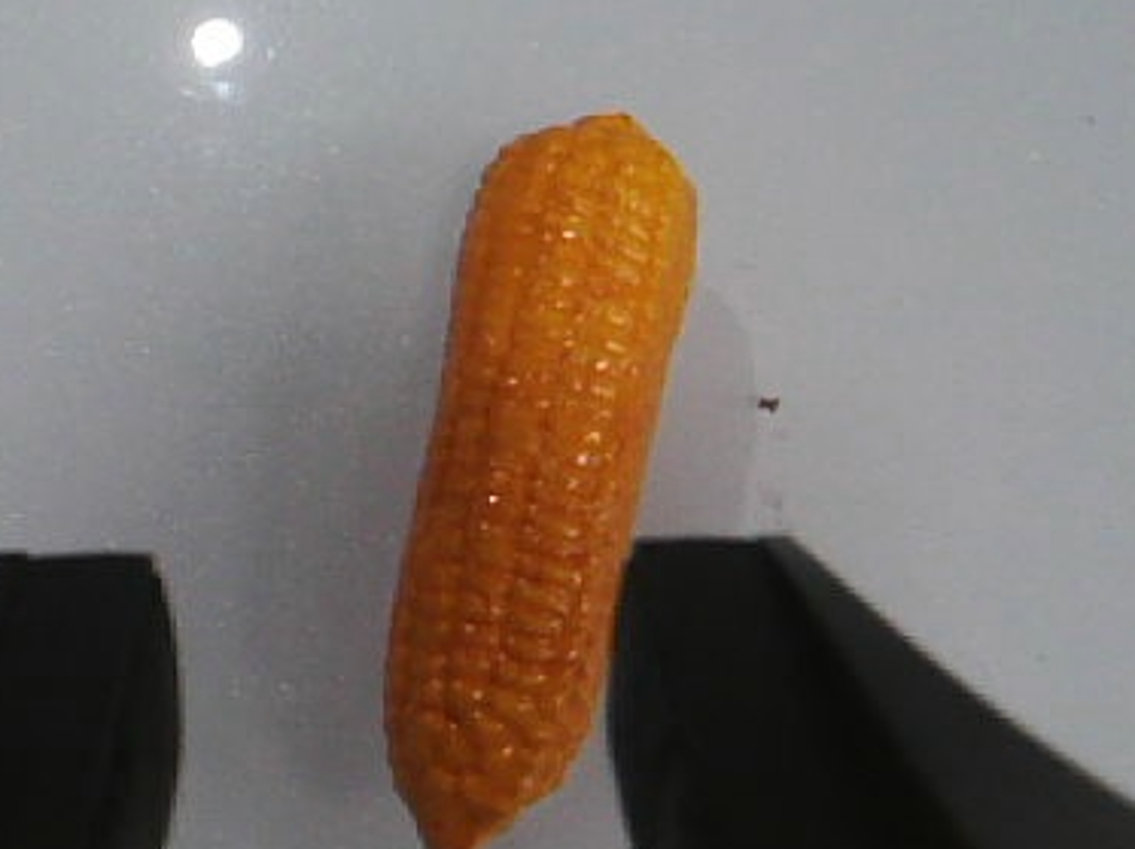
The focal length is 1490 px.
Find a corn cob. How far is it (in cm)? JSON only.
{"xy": [573, 272], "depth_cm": 26.7}
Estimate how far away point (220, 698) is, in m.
0.30
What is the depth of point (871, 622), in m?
0.10
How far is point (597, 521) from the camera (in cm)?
25.6
